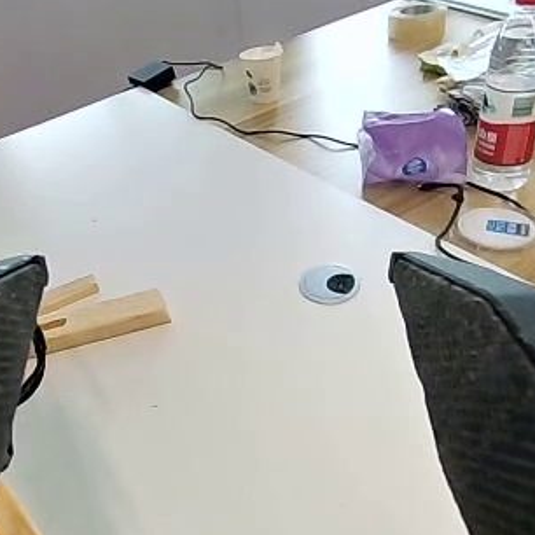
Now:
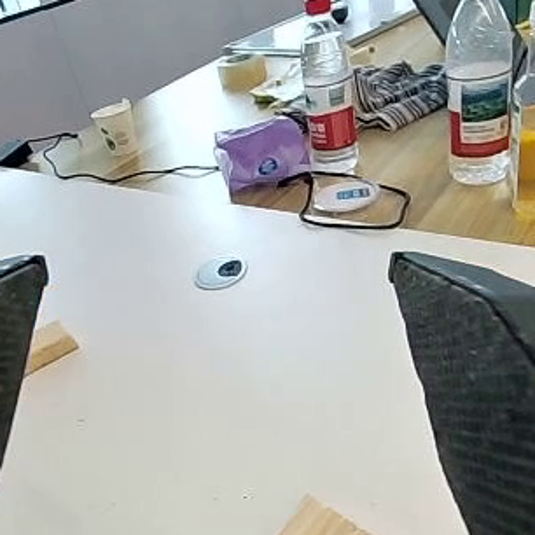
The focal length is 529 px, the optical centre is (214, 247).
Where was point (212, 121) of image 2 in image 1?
[366, 81]
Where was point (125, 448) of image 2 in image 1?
[188, 451]
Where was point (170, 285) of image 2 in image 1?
[274, 281]
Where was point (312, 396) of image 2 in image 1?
[392, 469]
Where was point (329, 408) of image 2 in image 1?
[407, 491]
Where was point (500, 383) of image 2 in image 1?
on the gripper
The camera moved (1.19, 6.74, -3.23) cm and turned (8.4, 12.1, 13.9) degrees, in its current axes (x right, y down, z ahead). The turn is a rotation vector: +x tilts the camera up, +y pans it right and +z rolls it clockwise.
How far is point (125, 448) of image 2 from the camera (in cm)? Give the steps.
Match in image 1: (188, 451)
Lens distortion: small
Without the rotation = (188, 451) rotated by (-8.4, -12.1, -13.9) degrees = (134, 567)
Disparity in y = 567 - 448 = 119 px
Pixels from centre = 567 - 247 = 320 px
Depth = (focal length * move down - pixels from centre * move ahead) / disparity = (529 * 6.74 - 320 * (-3.23)) / 119 = (3565.46 - (-1033.6)) / 119 = 4599.06 / 119 = 38.6 cm
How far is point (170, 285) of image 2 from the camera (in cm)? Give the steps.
Match in image 1: (274, 281)
Lens distortion: small
Without the rotation = (274, 281) rotated by (-8.4, -12.1, -13.9) degrees = (179, 357)
Disparity in y = 357 - 285 = 72 px
Pixels from centre = 357 - 247 = 110 px
Depth = (focal length * move down - pixels from centre * move ahead) / disparity = (529 * 6.74 - 110 * (-3.23)) / 72 = (3565.46 - (-355.3)) / 72 = 3920.76 / 72 = 54.5 cm
